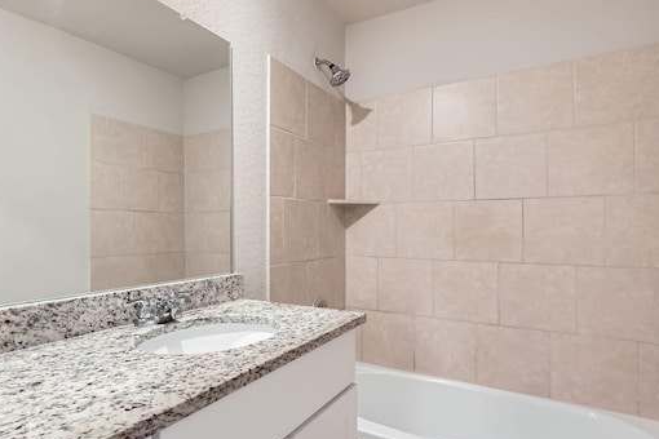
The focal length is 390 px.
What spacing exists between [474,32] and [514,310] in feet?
4.50

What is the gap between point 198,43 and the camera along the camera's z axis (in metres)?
1.36

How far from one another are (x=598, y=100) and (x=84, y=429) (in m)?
2.11

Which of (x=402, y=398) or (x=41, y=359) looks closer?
(x=41, y=359)

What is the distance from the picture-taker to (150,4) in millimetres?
1210

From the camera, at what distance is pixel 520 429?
1787 mm

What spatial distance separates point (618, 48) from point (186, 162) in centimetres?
183

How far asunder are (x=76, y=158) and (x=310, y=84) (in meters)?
1.25

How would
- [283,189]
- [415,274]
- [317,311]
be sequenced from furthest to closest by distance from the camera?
[415,274]
[283,189]
[317,311]

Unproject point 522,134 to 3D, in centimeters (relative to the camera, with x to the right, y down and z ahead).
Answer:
(89, -39, 191)

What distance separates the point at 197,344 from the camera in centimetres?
109

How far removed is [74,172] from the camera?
0.99 metres

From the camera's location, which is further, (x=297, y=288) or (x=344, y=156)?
(x=344, y=156)

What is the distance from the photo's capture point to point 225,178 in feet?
4.78

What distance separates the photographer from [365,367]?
7.05 feet

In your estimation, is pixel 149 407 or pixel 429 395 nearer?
pixel 149 407

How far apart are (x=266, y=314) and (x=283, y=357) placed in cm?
40

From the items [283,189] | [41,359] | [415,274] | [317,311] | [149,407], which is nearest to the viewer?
[149,407]

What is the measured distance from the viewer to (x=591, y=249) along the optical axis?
5.84 feet

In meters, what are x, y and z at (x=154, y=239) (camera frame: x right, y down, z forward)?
(-0.56, 0.07, 1.21)

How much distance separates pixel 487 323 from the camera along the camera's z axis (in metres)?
1.96

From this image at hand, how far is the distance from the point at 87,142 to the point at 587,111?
1.94 metres

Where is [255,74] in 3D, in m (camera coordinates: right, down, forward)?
(-0.31, -0.59, 1.62)
